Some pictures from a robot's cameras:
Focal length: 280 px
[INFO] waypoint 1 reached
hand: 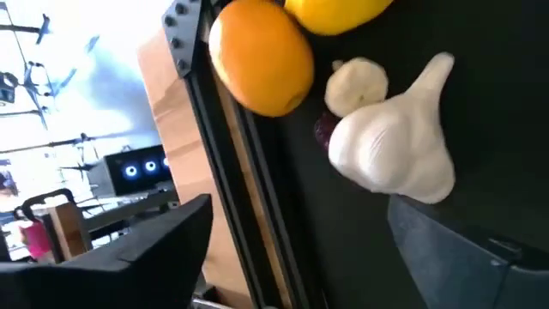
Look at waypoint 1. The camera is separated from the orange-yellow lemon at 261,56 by 150mm.
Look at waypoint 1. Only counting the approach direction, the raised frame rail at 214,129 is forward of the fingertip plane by 148mm.
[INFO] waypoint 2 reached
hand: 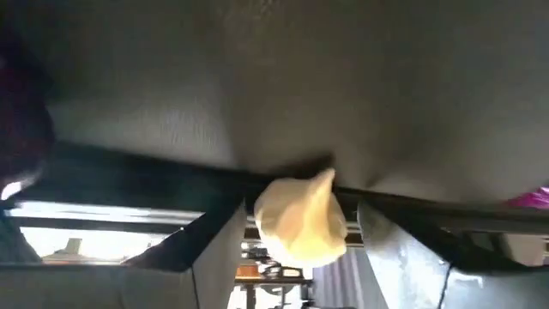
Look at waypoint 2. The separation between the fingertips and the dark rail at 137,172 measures 63mm.
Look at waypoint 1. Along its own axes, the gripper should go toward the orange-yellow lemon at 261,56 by 19mm left and 55mm up.
